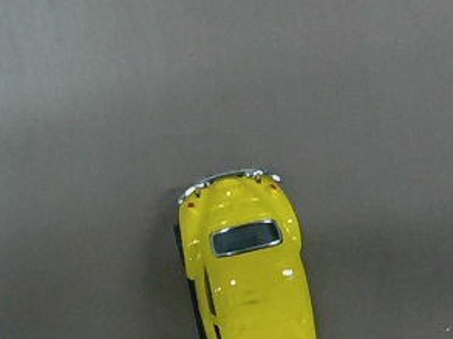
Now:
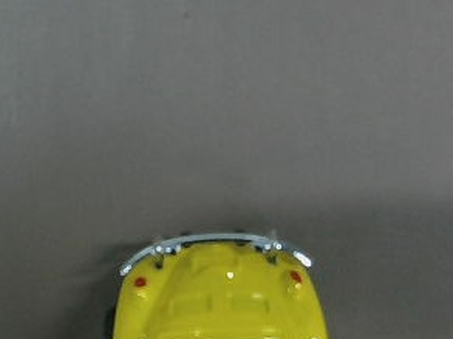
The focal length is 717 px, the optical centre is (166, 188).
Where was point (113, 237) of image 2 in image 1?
[165, 185]
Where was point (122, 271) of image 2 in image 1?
[179, 201]
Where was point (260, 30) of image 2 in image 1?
[234, 60]
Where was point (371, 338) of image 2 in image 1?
[317, 226]
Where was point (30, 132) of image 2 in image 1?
[112, 130]
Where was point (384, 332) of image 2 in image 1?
[323, 221]
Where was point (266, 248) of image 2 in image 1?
[254, 175]
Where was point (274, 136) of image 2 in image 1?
[249, 118]
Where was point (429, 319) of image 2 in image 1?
[347, 211]
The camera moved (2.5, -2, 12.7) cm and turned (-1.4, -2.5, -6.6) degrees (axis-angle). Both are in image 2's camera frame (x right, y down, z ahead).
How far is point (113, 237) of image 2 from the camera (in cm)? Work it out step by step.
Same point in image 1: (165, 185)
Lens distortion: small
Without the rotation = (165, 185) rotated by (1.4, 2.5, 6.6) degrees = (198, 169)
Parallax in x = 198 − 113 = 85 px
Pixels from centre = 198 − 166 = 32 px
Depth = (focal length × move right − pixels from centre × move ahead) / parallax = (717 × 2.5 − 32 × 12.7) / 85 = (1792.5 − 406.4) / 85 = 1386.1 / 85 = 16.3 cm
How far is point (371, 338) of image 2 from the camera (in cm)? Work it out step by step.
Same point in image 1: (317, 226)
Lens distortion: small
Without the rotation = (317, 226) rotated by (1.4, 2.5, 6.6) degrees = (345, 228)
Parallax in y = 228 − 338 = -110 px
Pixels from centre = 228 − 188 = 40 px
Depth = (focal length × move down − pixels from centre × move ahead) / parallax = (717 × (-2) − 40 × 12.7) / (-110) = (-1434 − 508) / (-110) = -1942 / (-110) = 17.7 cm
